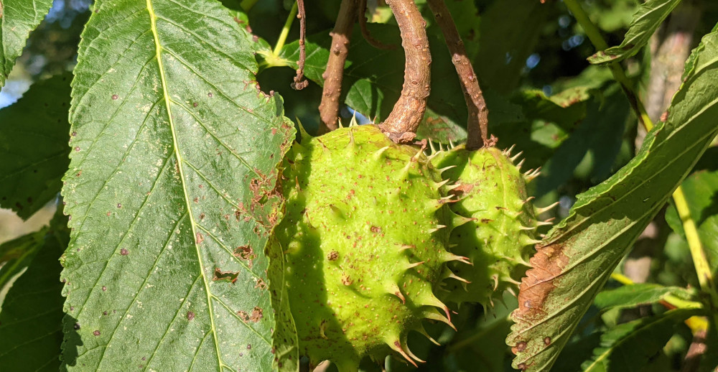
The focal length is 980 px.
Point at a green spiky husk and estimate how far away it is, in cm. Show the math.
Position in the image: (489, 223)
Edge pixels: (485, 149), (492, 305)
Apparent size = √((492 - 485)² + (305 - 149)²) = 156 px
Real size ≈ 4.7 cm
Depth = focal length × real size / apparent size = 980 × 4.7 / 156 = 29.5 cm
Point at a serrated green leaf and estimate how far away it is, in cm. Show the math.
Position in the image: (636, 295)
Edge pixels: (594, 300), (687, 291)
Apparent size = √((687 - 594)² + (300 - 291)²) = 93 px
Real size ≈ 3.5 cm
Depth = focal length × real size / apparent size = 980 × 3.5 / 93 = 36.9 cm
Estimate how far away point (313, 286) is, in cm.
25.4
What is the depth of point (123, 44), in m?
0.256
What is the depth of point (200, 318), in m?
0.239
